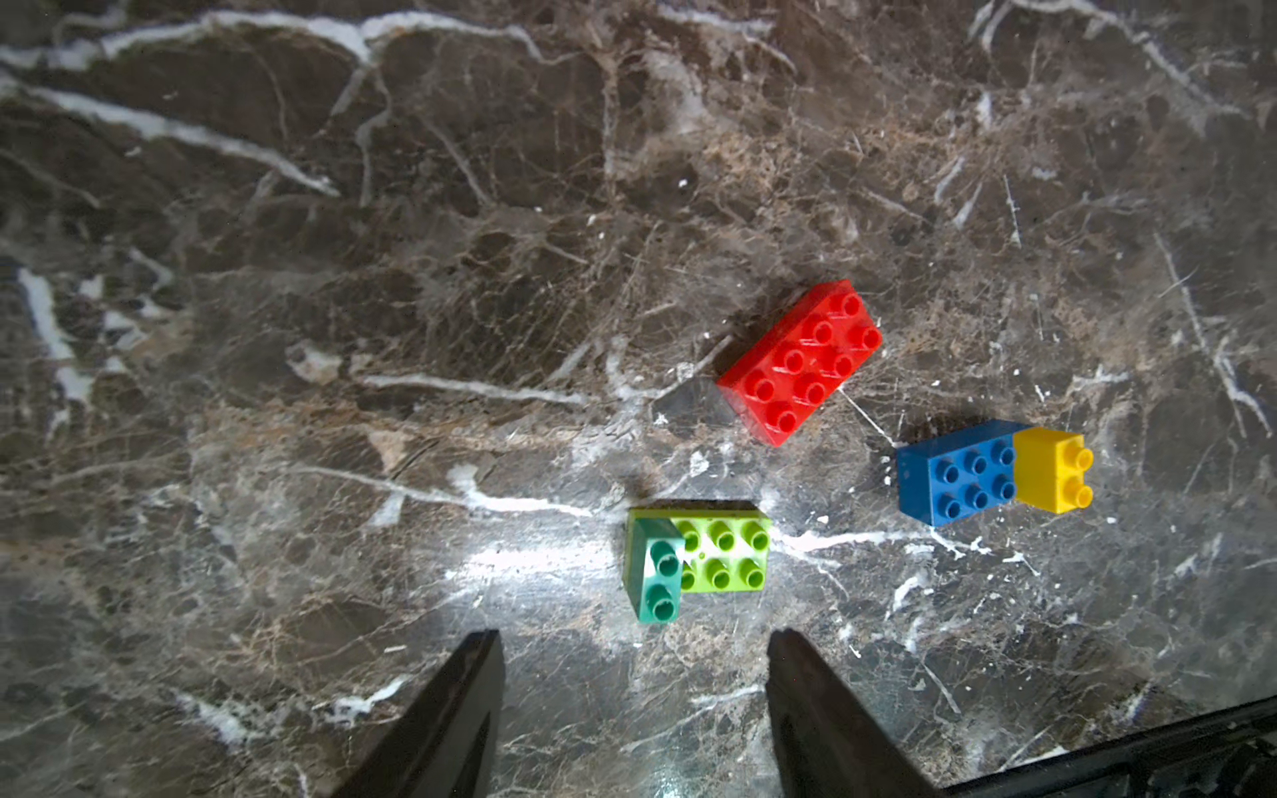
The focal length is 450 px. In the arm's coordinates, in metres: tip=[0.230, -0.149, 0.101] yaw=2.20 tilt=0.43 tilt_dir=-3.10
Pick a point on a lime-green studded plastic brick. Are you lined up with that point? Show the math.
Lime-green studded plastic brick: pixel (725, 536)
Spot straight below the gripper: (577, 501)
Gap right in the image: about 0.063 m
Gap up in the image: about -0.016 m
Image right, in the arm's axes = (cos(yaw), sin(yaw)) = (cos(2.20), sin(2.20)) = (-0.589, 0.808)
Image up, in the arm's axes = (-sin(yaw), cos(yaw)) = (-0.808, -0.589)
Move = gap right * image right + gap up * image up = 0.063 * (-0.589, 0.808) + (-0.016) * (-0.808, -0.589) = (-0.024, 0.060) m
New position = tip + move = (0.230, -0.149) + (-0.024, 0.060) = (0.206, -0.089) m
Distance to move = sqrt((-0.024)^2 + 0.060^2) = 0.065 m
Lined up (within 0.02 m)? 0.065 >= 0.02, so no
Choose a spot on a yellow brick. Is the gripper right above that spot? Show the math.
Yellow brick: pixel (1053, 455)
Spot straight below the gripper: (577, 501)
Gap right in the image: about 0.205 m
Gap up in the image: about 0.015 m
Image right, in the arm's axes = (cos(yaw), sin(yaw)) = (cos(2.20), sin(2.20)) = (-0.589, 0.808)
Image up, in the arm's axes = (-sin(yaw), cos(yaw)) = (-0.808, -0.589)
Move = gap right * image right + gap up * image up = 0.205 * (-0.589, 0.808) + 0.015 * (-0.808, -0.589) = (-0.133, 0.157) m
New position = tip + move = (0.230, -0.149) + (-0.133, 0.157) = (0.097, 0.008) m
Distance to move = sqrt((-0.133)^2 + 0.157^2) = 0.206 m
Lined up (within 0.02 m)? 0.206 >= 0.02, so no
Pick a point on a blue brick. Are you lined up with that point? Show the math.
Blue brick: pixel (955, 469)
Spot straight below the gripper: (577, 501)
Gap right in the image: about 0.169 m
Gap up in the image: about 0.008 m
Image right, in the arm's axes = (cos(yaw), sin(yaw)) = (cos(2.20), sin(2.20)) = (-0.589, 0.808)
Image up, in the arm's axes = (-sin(yaw), cos(yaw)) = (-0.808, -0.589)
Move = gap right * image right + gap up * image up = 0.169 * (-0.589, 0.808) + 0.008 * (-0.808, -0.589) = (-0.106, 0.132) m
New position = tip + move = (0.230, -0.149) + (-0.106, 0.132) = (0.124, -0.017) m
Distance to move = sqrt((-0.106)^2 + 0.132^2) = 0.169 m
Lined up (within 0.02 m)? 0.169 >= 0.02, so no
